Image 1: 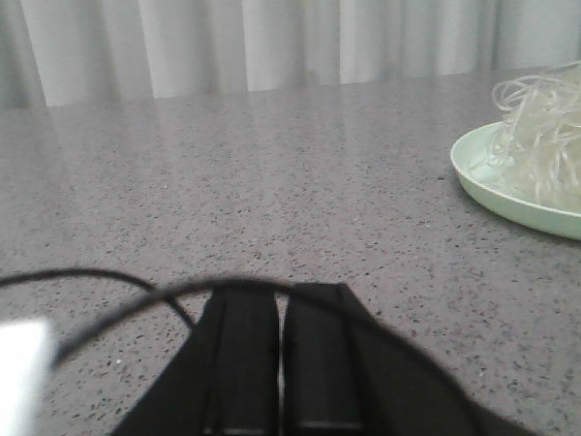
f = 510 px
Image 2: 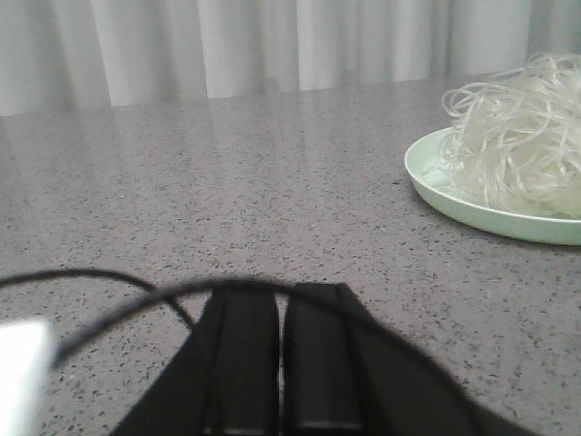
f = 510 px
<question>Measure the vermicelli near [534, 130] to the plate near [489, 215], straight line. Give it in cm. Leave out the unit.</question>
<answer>5.3</answer>
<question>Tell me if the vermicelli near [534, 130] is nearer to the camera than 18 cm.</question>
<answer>No.</answer>
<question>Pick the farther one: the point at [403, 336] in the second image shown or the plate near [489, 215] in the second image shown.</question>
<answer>plate near [489, 215] in the second image shown</answer>
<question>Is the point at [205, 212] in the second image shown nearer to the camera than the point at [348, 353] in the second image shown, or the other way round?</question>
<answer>point at [348, 353] in the second image shown</answer>
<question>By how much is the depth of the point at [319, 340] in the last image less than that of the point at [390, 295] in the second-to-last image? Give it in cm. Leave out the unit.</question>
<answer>15.7</answer>
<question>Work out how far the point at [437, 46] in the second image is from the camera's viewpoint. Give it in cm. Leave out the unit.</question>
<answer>68.3</answer>
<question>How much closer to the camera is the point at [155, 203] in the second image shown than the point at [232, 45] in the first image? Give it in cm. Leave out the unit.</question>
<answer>31.2</answer>
